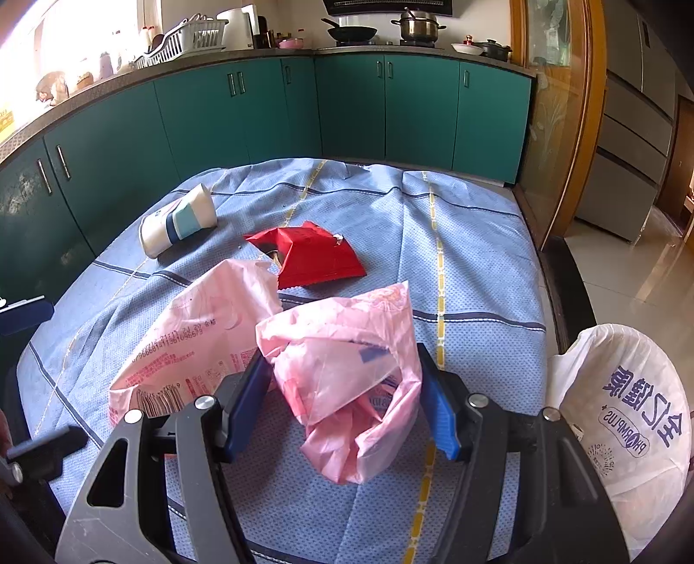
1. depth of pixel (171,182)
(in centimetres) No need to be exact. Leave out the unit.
66
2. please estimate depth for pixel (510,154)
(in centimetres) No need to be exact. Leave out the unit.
121
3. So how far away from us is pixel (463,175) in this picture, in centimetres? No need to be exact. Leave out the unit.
142
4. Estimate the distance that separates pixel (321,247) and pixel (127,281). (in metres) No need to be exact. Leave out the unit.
0.22
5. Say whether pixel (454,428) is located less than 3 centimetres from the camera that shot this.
No
